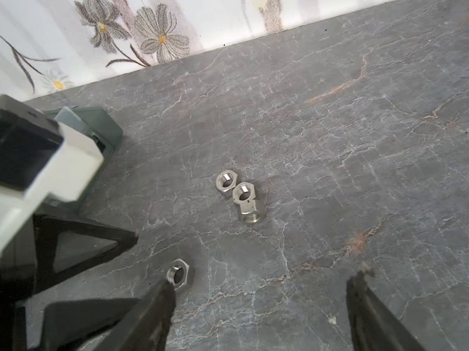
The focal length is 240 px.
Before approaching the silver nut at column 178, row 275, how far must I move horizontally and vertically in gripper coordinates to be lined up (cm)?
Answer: 7.3 left, then 10.7 down
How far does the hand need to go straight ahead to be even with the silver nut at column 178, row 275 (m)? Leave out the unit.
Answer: 0.094
